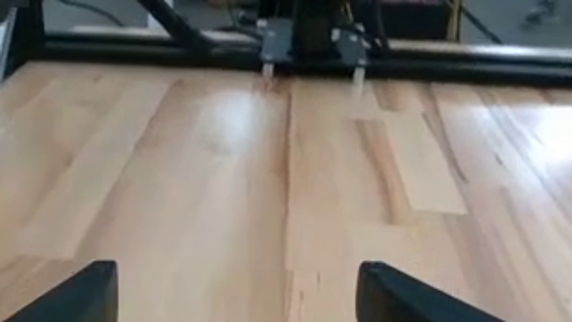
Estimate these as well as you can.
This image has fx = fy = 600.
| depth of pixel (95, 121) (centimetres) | 57.5 |
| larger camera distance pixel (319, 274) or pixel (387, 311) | pixel (319, 274) |
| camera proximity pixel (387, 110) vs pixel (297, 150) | pixel (297, 150) |
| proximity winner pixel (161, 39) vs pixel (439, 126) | pixel (439, 126) |
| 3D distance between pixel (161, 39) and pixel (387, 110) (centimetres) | 30.2 |
